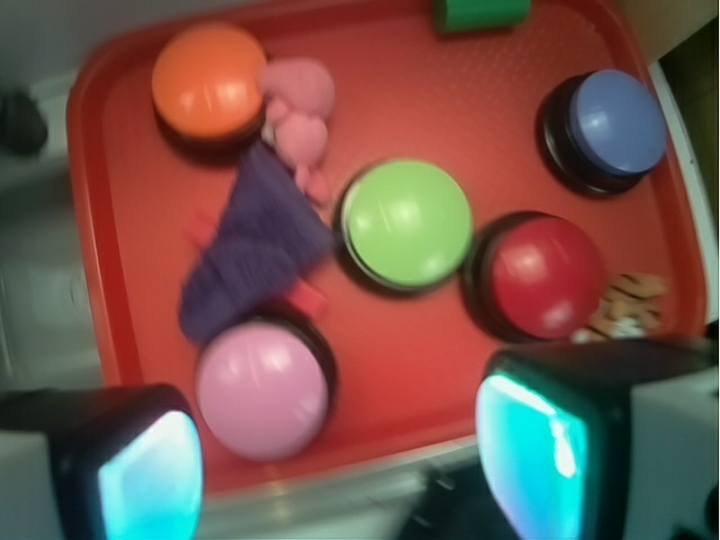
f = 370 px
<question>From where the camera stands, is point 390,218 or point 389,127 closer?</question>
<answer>Point 390,218</answer>
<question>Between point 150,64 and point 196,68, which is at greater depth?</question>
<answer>Point 150,64</answer>
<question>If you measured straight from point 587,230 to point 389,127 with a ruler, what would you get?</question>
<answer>Approximately 6.0 in</answer>
